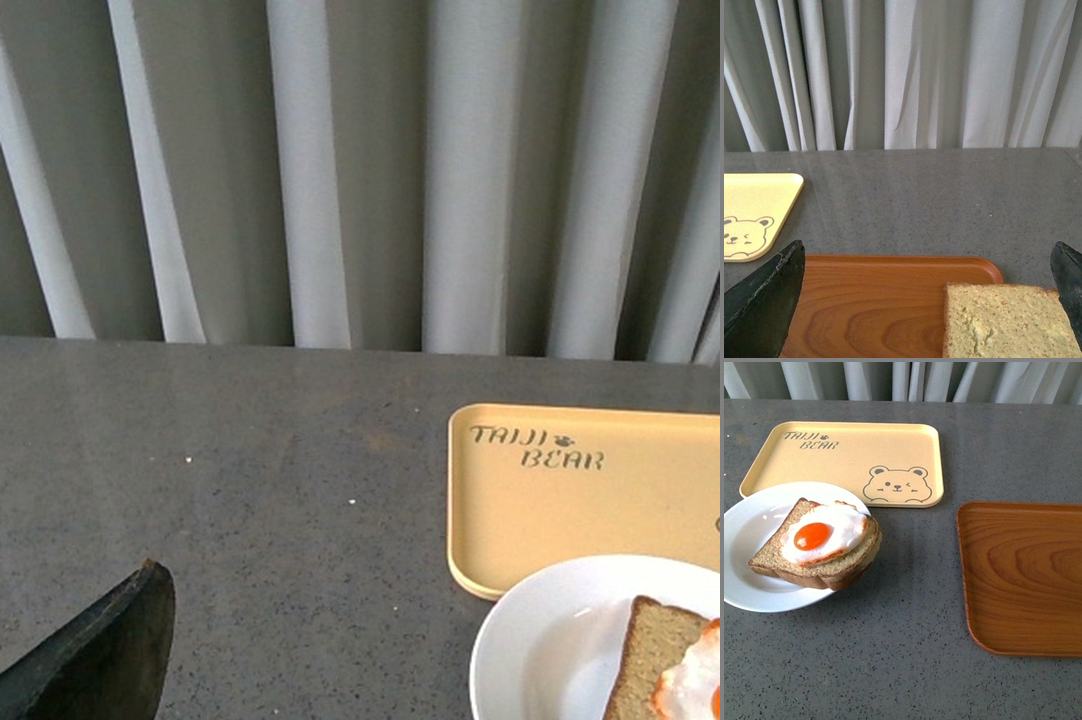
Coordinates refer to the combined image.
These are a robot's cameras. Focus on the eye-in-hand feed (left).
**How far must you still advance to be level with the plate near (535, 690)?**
17.2 cm

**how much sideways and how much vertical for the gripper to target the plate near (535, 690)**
6.5 cm to the right and 22.3 cm down

